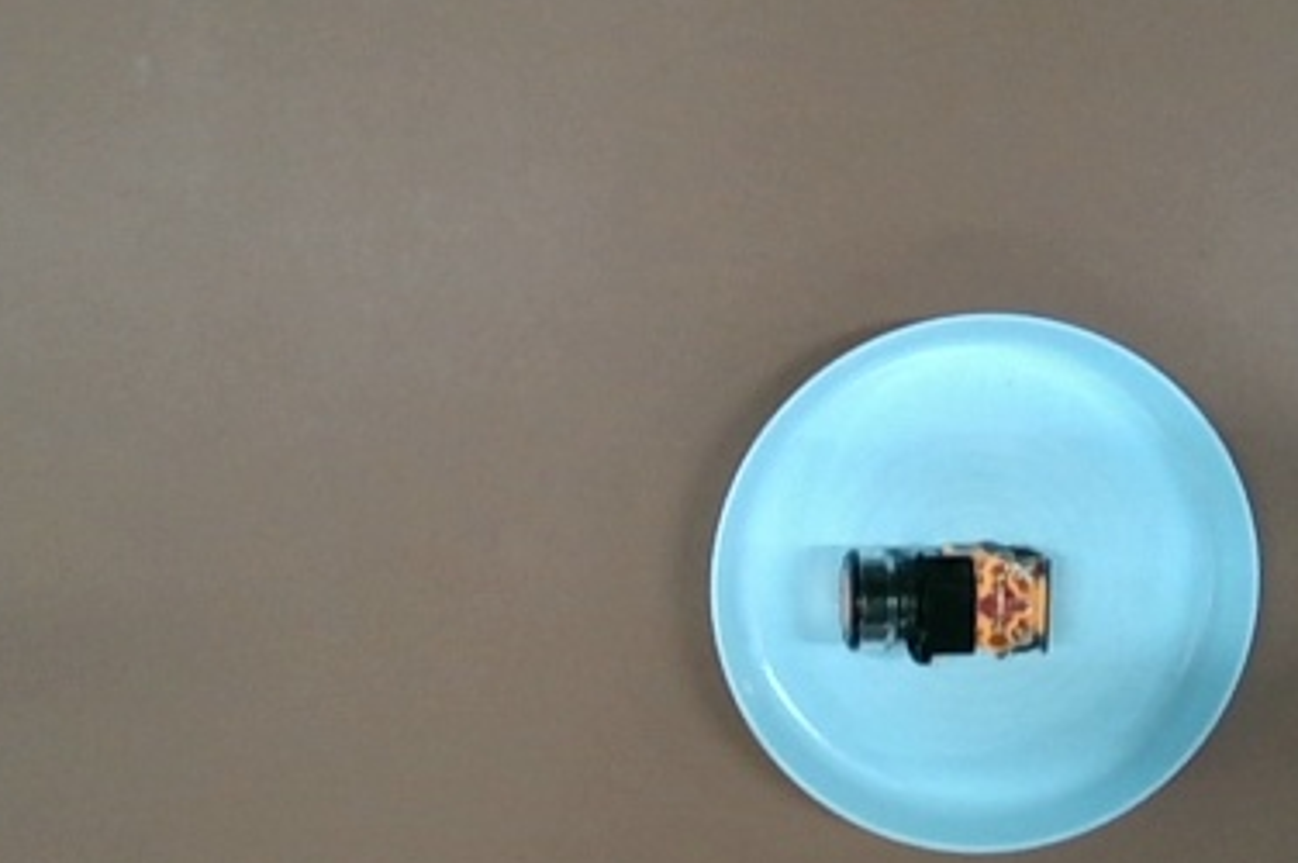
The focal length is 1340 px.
Estimate the distance from the camera to the blue plate at pixel (978, 426). In millimeters, please. A rough figure will do. Answer in JSON. -> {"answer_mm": 461}
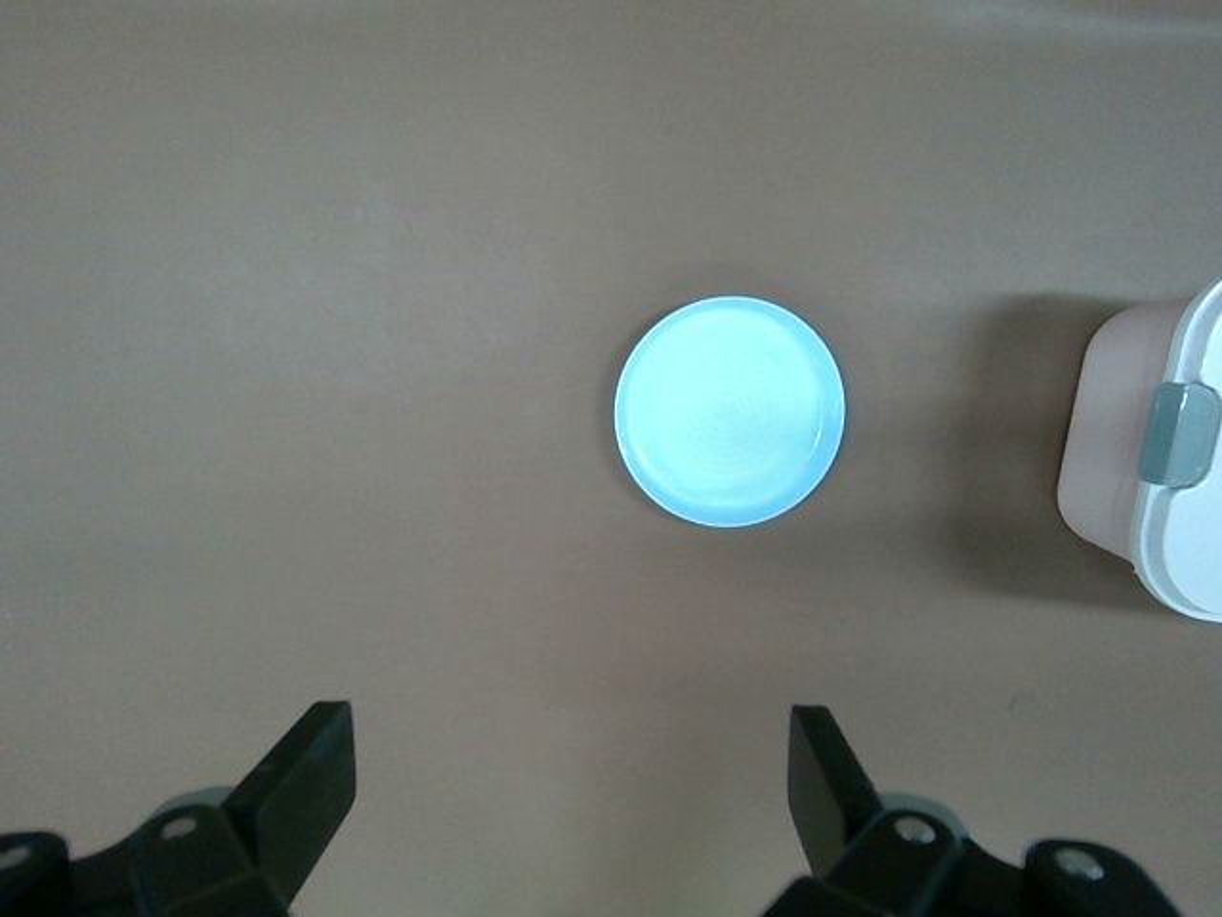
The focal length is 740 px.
Estimate the distance from the camera to the blue plate at pixel (732, 390). In millimeters, please. A rough figure will do. Answer in JSON. -> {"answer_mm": 607}
